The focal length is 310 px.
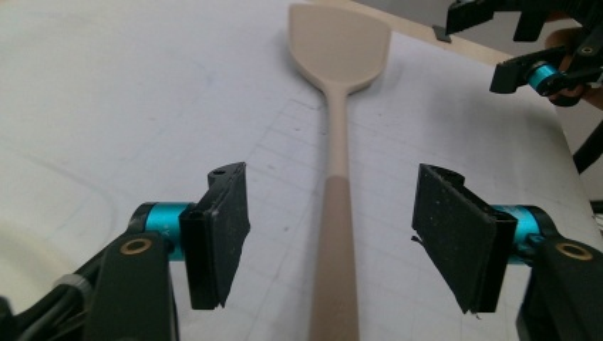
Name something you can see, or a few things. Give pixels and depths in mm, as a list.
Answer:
- handle (339, 142): 211 mm

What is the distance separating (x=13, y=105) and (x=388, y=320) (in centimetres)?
25.6

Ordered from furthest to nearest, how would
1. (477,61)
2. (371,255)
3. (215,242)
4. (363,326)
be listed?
(477,61) > (371,255) > (363,326) > (215,242)

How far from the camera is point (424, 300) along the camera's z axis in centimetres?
16.0

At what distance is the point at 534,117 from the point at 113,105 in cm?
36.4

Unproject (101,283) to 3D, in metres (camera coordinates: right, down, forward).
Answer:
(-0.036, 0.020, 0.055)

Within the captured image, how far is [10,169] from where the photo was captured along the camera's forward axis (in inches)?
6.51

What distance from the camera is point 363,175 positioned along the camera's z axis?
8.20 inches

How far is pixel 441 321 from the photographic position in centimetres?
15.4

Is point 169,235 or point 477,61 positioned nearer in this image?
point 169,235

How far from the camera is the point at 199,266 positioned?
7.2 centimetres

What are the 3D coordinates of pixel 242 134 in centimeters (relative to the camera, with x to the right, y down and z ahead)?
(-4.1, -2.5, 21.3)

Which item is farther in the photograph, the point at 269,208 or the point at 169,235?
the point at 269,208

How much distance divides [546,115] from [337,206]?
26.8cm

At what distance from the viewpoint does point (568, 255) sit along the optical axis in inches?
2.46

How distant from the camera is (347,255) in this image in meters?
0.15

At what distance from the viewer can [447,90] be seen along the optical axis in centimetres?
30.0

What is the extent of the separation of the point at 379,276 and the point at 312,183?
0.07m
